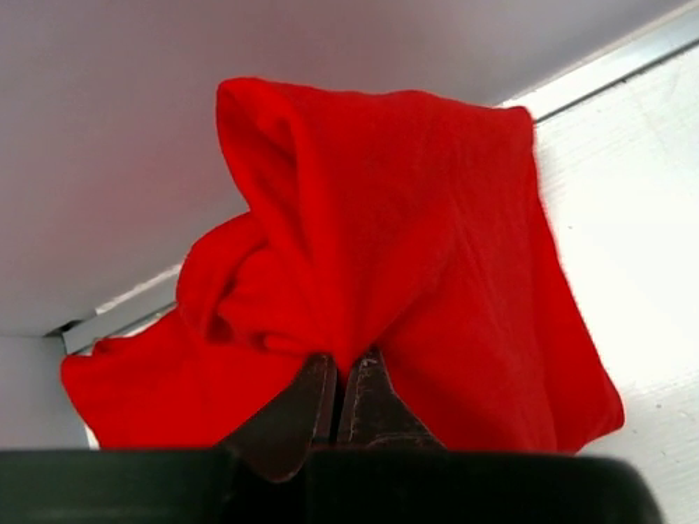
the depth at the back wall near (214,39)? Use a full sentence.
The distance between the camera and the back wall near (214,39) comes out to 257mm.
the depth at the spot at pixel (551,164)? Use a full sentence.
The distance between the camera and the spot at pixel (551,164) comes out to 369mm.
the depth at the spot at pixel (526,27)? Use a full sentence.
The distance between the camera and the spot at pixel (526,27) comes out to 329mm.
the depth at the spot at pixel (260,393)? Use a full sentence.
The distance between the camera and the spot at pixel (260,393) comes out to 383mm.
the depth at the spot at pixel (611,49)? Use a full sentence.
The distance between the camera and the spot at pixel (611,49) comes out to 370mm.
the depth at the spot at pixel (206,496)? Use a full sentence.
The distance between the camera and the spot at pixel (206,496) comes out to 36mm.
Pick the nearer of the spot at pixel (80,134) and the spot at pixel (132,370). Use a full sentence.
Weighing the spot at pixel (80,134) against the spot at pixel (132,370) for camera distance, the nearer is the spot at pixel (80,134).
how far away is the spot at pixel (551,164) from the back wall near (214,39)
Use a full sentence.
From the back wall near (214,39) to the spot at pixel (551,164) it is 230mm.
